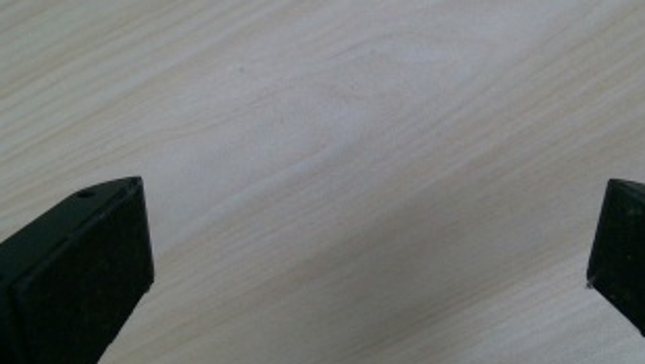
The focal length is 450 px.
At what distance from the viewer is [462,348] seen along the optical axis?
15.0 cm

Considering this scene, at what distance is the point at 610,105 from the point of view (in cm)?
15.4

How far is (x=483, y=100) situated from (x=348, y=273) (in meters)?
0.08

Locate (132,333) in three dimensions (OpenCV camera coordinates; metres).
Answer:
(-0.071, 0.057, 0.170)

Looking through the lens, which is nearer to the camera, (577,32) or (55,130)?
(577,32)

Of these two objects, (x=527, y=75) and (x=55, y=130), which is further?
(x=55, y=130)

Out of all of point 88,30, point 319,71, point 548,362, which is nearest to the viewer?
point 548,362

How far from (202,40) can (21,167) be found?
0.299 ft

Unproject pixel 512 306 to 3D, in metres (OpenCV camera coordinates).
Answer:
(0.065, 0.042, 0.149)

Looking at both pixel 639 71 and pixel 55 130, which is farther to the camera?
pixel 55 130

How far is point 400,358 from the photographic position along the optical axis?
0.15 meters

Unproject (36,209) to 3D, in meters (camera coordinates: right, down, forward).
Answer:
(-0.114, 0.011, 0.184)

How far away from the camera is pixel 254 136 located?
0.571ft

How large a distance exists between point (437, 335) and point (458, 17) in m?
0.12

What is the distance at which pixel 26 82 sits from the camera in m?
0.20

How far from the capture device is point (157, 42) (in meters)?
0.19

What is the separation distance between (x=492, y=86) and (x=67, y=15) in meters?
0.18

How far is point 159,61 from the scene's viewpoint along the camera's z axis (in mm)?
186

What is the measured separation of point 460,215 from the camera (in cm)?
15.7

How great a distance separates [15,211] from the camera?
7.33 inches

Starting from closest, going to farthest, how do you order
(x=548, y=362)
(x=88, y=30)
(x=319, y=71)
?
(x=548, y=362)
(x=319, y=71)
(x=88, y=30)

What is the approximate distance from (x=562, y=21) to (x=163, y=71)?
0.504 ft

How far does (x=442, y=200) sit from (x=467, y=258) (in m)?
0.02
